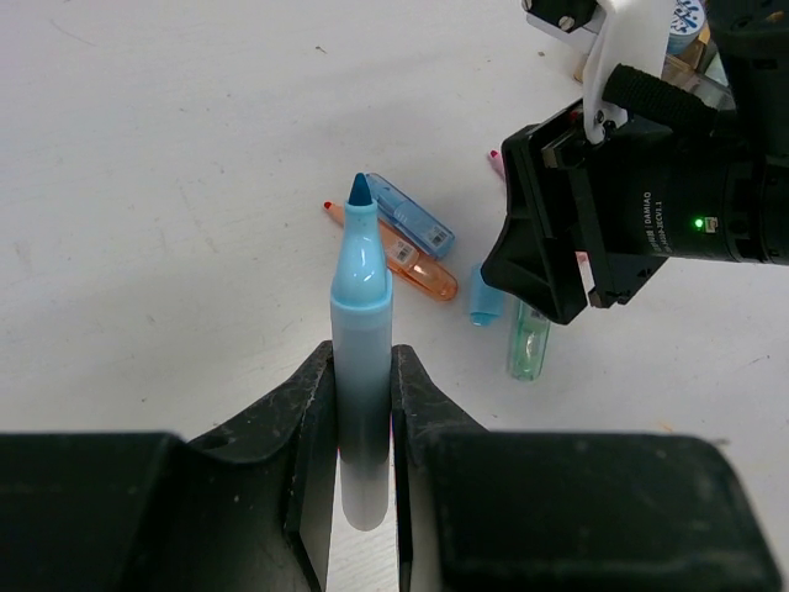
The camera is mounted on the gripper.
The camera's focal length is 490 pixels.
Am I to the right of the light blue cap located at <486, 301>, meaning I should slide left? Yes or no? no
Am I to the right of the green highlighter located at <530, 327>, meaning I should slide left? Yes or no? no
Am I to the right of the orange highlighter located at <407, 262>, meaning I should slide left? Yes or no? no
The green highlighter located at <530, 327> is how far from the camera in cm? about 35.3cm
